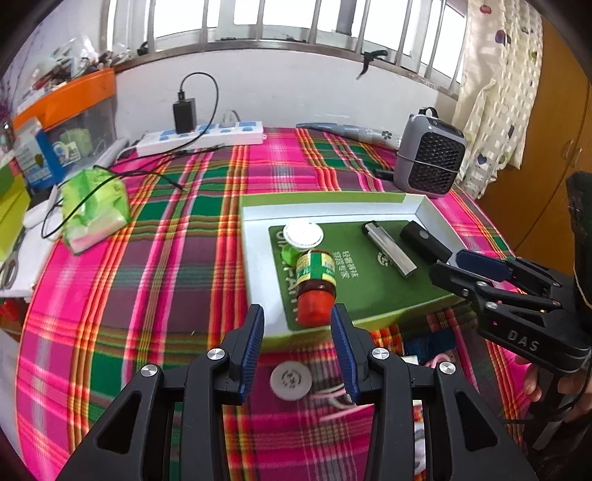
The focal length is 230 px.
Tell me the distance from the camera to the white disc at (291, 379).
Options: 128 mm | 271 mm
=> 128 mm
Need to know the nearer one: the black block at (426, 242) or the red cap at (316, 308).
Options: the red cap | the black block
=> the red cap
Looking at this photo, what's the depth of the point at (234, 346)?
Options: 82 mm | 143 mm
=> 82 mm
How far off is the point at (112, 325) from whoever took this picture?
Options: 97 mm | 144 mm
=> 144 mm
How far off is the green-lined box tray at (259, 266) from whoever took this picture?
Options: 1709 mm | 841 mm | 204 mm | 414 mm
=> 204 mm
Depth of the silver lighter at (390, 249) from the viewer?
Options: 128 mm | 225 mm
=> 225 mm
